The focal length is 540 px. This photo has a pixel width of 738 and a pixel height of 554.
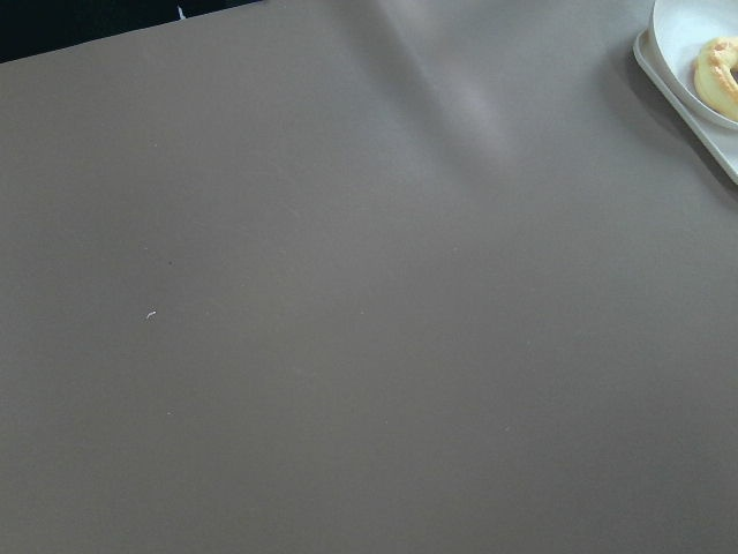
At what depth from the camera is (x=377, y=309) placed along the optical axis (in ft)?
1.429

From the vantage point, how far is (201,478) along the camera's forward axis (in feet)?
1.220

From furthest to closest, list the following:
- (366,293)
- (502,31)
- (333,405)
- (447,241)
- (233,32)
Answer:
(502,31) > (233,32) > (447,241) > (366,293) > (333,405)

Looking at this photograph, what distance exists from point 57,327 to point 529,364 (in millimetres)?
365

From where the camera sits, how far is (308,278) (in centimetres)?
43.6

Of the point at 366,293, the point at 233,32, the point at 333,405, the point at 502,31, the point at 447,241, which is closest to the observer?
the point at 333,405

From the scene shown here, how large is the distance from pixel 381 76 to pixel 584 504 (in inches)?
16.29

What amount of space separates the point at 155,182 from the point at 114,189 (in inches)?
1.25

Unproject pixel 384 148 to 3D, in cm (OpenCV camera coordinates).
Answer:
(1.4, -12.1, 49.3)

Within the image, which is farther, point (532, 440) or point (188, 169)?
point (188, 169)

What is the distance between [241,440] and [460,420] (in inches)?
6.48

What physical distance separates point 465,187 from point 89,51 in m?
0.361

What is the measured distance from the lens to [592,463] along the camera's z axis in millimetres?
417

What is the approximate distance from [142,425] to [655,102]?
576 mm

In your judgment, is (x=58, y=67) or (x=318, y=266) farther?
(x=58, y=67)

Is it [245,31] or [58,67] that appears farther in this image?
[245,31]

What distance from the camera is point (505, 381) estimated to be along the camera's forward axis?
0.430 m

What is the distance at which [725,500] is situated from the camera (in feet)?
1.386

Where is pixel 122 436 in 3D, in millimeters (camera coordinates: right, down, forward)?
(-172, 109, 374)

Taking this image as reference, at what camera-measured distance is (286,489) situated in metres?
0.378

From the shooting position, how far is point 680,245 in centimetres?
50.4

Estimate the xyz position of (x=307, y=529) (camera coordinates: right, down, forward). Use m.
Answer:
(-0.043, 0.172, 0.371)

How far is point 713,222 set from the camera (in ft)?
1.705
